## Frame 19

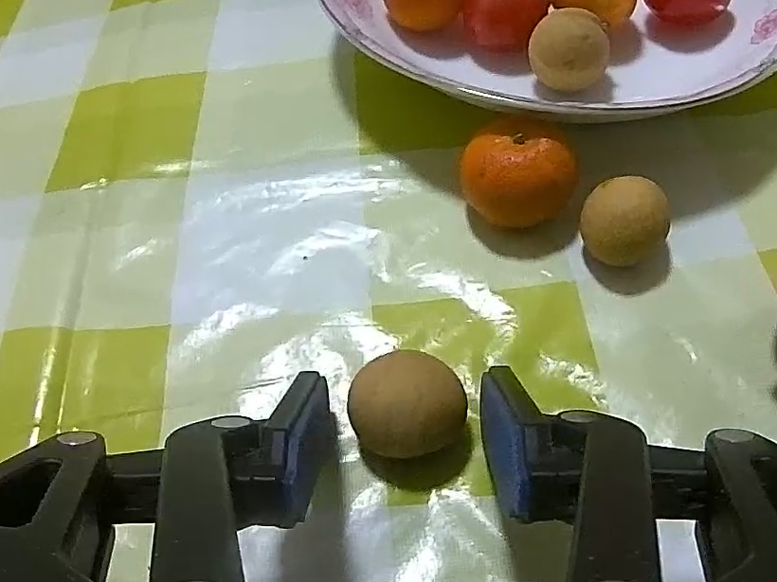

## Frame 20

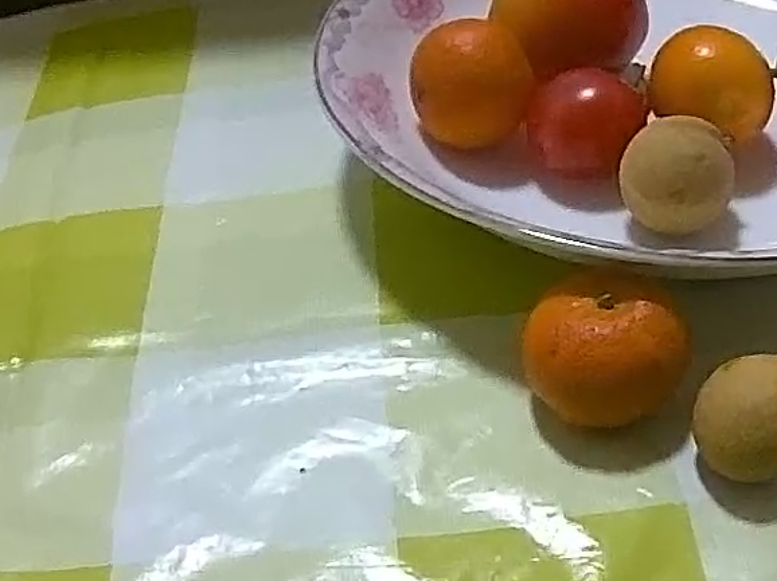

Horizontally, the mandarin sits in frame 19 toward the right.
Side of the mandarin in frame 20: right.
